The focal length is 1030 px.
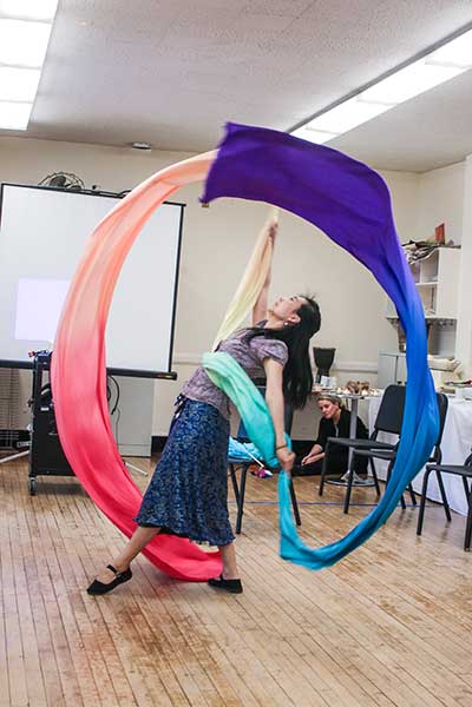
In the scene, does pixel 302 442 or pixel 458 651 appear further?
pixel 302 442

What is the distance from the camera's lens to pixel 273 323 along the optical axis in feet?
15.3

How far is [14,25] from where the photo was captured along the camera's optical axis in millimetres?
5703

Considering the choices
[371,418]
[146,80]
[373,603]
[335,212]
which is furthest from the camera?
[371,418]

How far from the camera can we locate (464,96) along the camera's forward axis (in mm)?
6852

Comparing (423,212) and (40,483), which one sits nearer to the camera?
(40,483)

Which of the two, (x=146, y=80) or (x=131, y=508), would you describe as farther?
(x=146, y=80)

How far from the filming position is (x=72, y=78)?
23.6 feet

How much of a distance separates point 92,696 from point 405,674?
1.20 meters

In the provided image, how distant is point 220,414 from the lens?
4.69 meters

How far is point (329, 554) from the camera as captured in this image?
13.1ft

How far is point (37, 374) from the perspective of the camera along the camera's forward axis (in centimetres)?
734

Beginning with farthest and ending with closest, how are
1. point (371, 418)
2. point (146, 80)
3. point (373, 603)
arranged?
point (371, 418), point (146, 80), point (373, 603)

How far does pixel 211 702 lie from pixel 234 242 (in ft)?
22.9

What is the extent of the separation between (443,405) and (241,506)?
1.65 meters

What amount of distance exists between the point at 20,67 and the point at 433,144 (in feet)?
12.1

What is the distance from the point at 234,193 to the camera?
3670 millimetres

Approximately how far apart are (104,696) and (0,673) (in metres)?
0.42

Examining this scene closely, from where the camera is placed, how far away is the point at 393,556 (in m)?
5.91

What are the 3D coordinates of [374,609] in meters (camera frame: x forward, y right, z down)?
(4.77, 0.64, 1.19)

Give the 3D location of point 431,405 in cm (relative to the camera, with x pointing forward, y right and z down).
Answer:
(404, 77, 21)

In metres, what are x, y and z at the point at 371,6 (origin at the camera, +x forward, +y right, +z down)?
(5.20, 0.68, -1.76)

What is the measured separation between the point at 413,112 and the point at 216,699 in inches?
203
